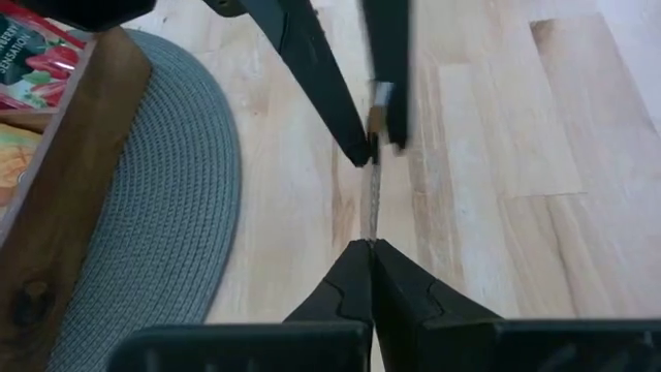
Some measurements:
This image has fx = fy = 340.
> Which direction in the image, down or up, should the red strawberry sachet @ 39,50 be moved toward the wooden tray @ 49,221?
Down.
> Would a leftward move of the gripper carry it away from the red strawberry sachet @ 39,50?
Nope.
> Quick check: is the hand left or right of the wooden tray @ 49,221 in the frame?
Right.
